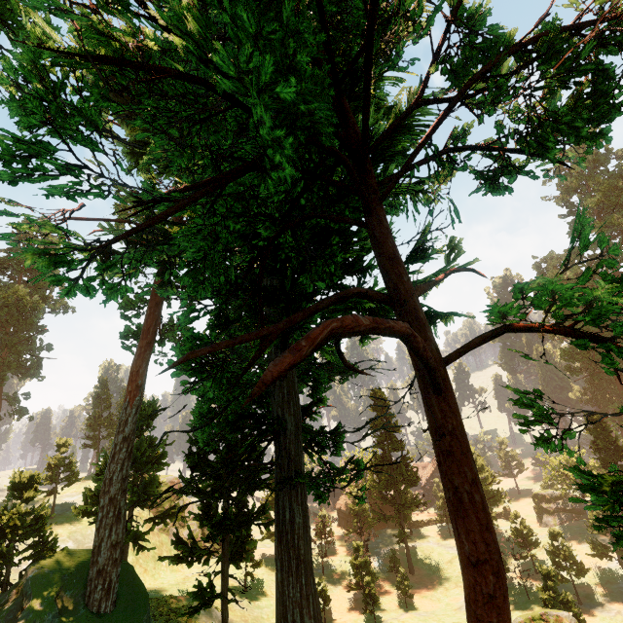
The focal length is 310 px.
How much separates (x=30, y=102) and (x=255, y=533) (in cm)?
7235

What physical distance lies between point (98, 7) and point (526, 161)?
6.86 metres

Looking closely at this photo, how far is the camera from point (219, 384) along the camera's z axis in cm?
504

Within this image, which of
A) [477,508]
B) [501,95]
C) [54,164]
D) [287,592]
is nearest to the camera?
[54,164]

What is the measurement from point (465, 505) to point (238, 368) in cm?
2072

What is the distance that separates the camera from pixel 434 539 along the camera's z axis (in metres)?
50.1

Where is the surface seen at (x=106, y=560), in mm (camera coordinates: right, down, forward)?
(-11892, 14434, 18078)

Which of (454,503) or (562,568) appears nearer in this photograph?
(454,503)

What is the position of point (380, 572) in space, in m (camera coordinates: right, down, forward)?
(9.47, 36.08, 43.00)

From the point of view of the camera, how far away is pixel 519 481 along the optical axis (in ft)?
258

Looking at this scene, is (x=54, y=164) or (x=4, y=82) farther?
(x=4, y=82)

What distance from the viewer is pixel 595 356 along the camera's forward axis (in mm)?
45750

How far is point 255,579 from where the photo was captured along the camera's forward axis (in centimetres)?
3688

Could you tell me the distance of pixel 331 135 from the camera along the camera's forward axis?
4668mm

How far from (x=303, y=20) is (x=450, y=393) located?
4350 millimetres

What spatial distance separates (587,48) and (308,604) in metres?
15.7

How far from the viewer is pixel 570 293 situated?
2684 mm

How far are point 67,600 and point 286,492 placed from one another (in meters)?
16.3

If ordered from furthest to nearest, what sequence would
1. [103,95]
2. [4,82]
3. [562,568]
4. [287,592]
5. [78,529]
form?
[78,529] > [562,568] > [287,592] > [103,95] > [4,82]

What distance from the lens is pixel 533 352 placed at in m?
79.6

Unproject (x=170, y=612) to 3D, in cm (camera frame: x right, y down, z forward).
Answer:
(-1166, 2497, 2581)

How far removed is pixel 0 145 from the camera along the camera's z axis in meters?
2.46

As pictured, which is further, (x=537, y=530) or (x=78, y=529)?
(x=537, y=530)
